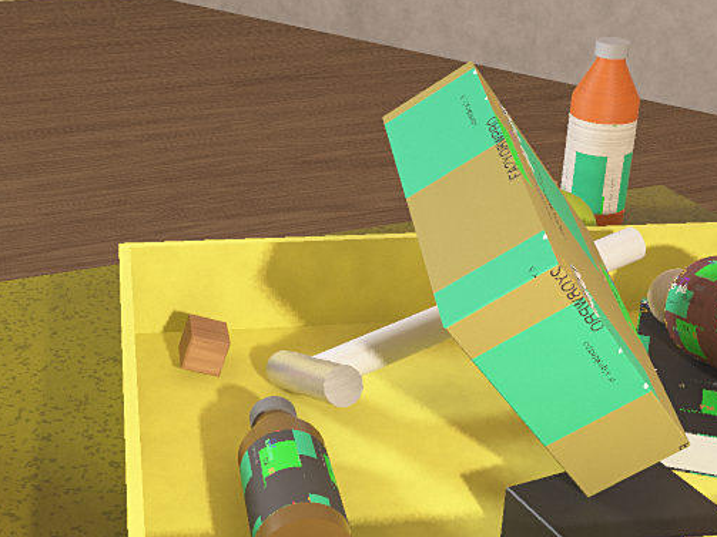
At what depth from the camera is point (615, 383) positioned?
0.656m

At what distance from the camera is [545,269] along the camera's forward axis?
1.978 feet

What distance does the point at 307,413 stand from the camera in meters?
0.849

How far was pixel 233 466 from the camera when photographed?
2.580 ft

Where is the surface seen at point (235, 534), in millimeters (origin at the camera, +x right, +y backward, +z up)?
(-71, -722, -155)

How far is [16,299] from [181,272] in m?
0.159

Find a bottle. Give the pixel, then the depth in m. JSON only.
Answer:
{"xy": [291, 492], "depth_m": 0.672}

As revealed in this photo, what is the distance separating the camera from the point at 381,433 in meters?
0.830

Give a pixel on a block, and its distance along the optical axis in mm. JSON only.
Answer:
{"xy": [204, 345], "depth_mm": 875}

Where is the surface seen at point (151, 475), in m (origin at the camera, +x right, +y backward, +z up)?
(-0.129, -0.773, -0.129)

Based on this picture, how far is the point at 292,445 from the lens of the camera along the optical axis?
714 millimetres

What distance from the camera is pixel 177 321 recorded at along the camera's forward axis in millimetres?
946

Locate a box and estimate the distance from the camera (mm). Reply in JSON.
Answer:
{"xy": [528, 285], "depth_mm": 607}

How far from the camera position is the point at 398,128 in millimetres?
757
